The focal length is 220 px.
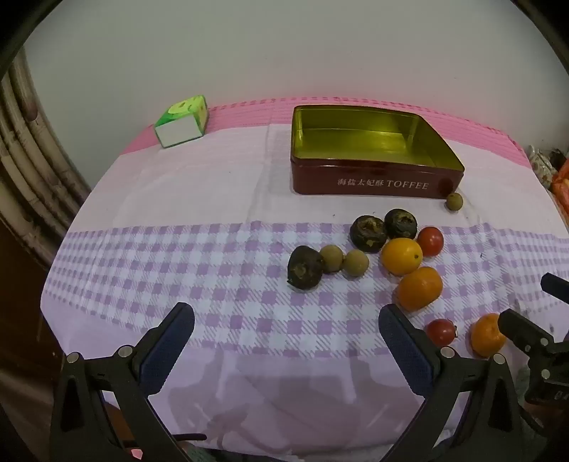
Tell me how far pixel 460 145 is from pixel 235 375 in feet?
1.836

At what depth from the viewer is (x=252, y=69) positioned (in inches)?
16.11

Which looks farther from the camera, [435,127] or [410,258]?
[435,127]

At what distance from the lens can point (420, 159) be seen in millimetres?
296

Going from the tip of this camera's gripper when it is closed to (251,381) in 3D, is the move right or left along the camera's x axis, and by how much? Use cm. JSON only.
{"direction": "left", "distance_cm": 2.8}

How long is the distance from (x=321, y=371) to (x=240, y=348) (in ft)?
0.233

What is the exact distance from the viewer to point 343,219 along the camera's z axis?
0.239 metres

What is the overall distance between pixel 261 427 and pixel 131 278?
0.218m

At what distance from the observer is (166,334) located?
0.076m

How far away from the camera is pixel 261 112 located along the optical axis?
1.395 ft

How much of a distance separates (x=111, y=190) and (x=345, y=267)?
451 millimetres

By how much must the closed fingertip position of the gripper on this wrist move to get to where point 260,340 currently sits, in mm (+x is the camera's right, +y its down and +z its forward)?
(-21, 51, 43)

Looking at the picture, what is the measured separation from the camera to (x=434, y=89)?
0.371m

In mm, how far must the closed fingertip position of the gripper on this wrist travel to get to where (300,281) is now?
57

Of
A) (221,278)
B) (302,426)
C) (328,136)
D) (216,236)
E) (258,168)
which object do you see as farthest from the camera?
(328,136)

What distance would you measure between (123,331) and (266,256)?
188 millimetres

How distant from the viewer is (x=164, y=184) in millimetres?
312

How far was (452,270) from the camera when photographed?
18.7 cm

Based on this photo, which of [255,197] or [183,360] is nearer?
[183,360]

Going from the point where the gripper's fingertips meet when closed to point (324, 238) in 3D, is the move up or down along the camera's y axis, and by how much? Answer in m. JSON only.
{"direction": "up", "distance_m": 0.036}

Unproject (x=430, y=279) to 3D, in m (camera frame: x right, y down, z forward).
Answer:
(0.117, 0.032, 0.148)

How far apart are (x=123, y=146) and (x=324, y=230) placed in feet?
2.551

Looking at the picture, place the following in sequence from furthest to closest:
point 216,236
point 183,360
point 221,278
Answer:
point 216,236 → point 221,278 → point 183,360

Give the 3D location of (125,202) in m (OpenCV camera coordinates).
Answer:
(-0.276, -0.066, 0.301)

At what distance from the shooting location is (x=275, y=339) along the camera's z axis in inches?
6.82

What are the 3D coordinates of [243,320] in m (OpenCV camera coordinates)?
(-0.038, 0.071, 0.184)
